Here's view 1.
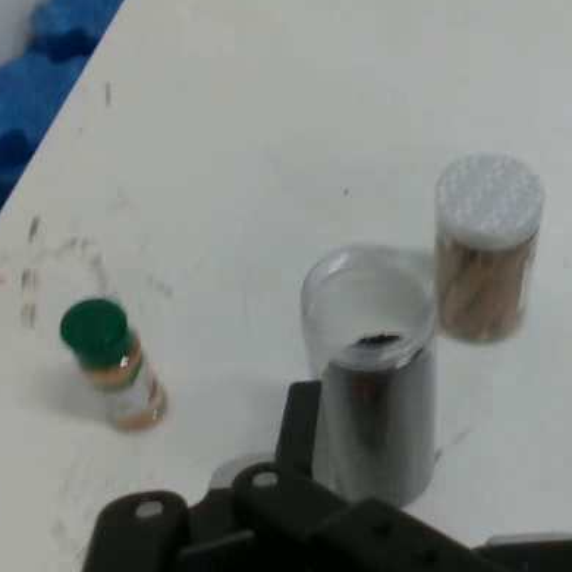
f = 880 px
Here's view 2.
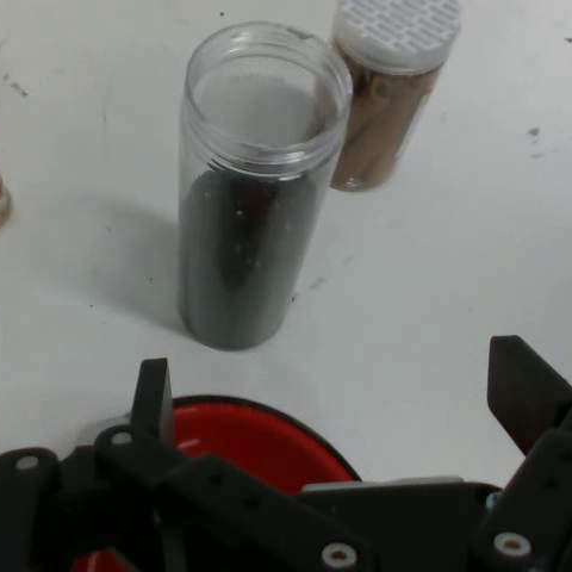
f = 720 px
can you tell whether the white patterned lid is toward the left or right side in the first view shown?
right
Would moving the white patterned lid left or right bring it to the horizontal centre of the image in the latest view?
left
